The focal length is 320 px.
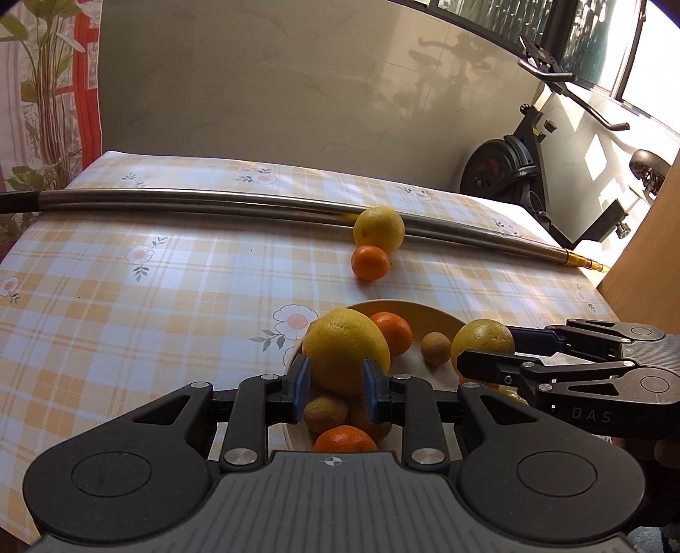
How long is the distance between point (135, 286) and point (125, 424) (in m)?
0.24

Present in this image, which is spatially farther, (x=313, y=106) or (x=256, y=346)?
(x=313, y=106)

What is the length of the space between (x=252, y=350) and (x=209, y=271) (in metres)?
0.10

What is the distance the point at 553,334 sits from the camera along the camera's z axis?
18.9 cm

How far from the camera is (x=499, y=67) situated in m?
1.15

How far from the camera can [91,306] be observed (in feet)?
0.73

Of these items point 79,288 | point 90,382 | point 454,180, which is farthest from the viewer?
point 454,180

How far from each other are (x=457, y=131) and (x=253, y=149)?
1027 millimetres

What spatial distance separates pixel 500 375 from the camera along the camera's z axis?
0.545 feet

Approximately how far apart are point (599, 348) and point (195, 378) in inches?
11.41

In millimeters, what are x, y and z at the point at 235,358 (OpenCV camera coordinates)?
(-75, 54, 231)

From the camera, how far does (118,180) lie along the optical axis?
382 millimetres

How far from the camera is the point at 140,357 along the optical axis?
20.8 centimetres

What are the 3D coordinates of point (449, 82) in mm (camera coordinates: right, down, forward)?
(553, -981, 1224)

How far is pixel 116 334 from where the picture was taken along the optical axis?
214 millimetres

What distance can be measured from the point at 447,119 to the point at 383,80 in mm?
385

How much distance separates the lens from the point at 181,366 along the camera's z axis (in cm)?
21.4

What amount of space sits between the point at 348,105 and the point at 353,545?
1528mm

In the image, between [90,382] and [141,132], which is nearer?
[90,382]

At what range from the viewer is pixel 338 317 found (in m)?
0.20

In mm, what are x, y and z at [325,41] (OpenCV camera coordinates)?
(-40, -1053, 1068)

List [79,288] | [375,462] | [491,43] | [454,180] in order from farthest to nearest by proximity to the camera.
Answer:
[454,180] → [491,43] → [79,288] → [375,462]

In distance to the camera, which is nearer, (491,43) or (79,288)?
(79,288)
